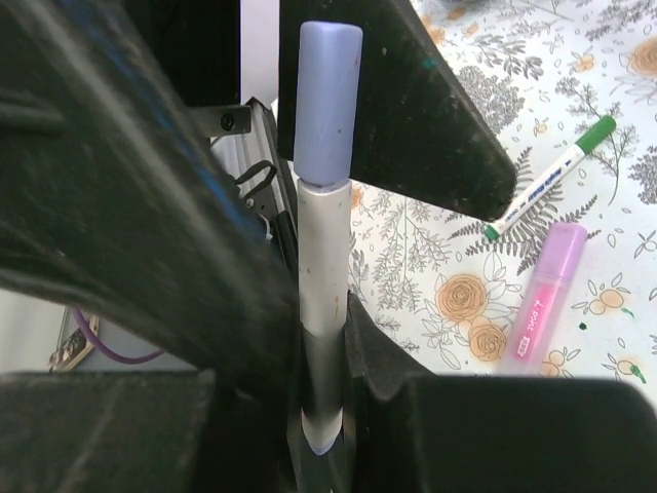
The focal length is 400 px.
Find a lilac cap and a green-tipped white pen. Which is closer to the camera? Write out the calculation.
Lilac cap: at (329, 103), depth ≈ 7.9 cm
Green-tipped white pen: at (549, 183), depth ≈ 30.4 cm
Comparison: 7.9 < 30.4
Answer: lilac cap
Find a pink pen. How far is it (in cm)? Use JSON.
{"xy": [549, 293], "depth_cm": 26.3}
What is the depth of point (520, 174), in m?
0.330
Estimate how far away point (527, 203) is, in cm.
30.8
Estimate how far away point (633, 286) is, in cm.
25.0
